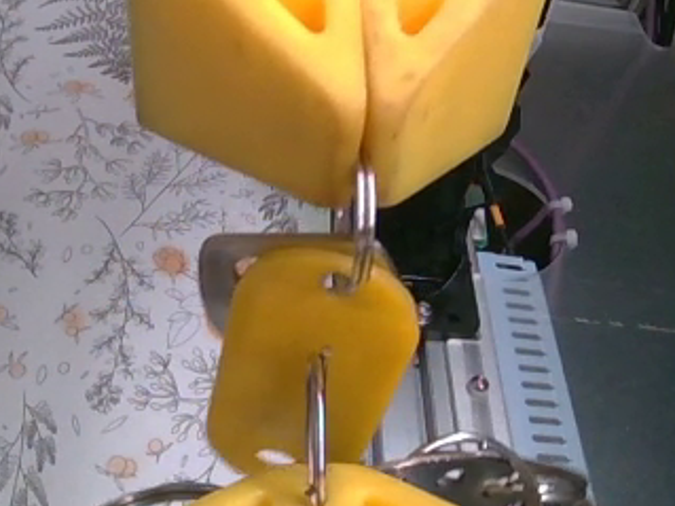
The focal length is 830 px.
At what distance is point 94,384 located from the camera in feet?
1.37

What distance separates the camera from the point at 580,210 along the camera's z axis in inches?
22.65

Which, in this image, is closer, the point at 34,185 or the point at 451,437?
the point at 451,437

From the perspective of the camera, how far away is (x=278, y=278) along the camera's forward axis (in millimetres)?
91

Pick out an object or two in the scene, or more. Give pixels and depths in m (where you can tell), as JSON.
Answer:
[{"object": "flat yellow tag", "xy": [261, 363], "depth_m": 0.099}, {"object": "thin silver wire keyring", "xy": [320, 426]}]

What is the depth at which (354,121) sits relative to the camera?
0.256 ft

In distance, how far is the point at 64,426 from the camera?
0.40m

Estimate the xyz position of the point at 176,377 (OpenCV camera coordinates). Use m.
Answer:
(-0.084, 0.064, 0.429)

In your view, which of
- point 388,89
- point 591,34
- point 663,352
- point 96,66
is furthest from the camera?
point 591,34

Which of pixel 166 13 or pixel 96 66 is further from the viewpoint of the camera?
pixel 96 66

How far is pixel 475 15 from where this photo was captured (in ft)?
0.27

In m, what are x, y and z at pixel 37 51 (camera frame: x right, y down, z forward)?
(-0.217, -0.145, 0.577)

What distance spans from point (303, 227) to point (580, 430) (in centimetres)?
19.8

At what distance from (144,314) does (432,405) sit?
0.16m

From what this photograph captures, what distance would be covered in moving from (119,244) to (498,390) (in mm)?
231

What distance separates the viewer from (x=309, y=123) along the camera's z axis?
8.0 centimetres

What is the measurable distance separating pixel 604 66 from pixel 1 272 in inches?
20.12

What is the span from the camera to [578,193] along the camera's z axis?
1.925 feet
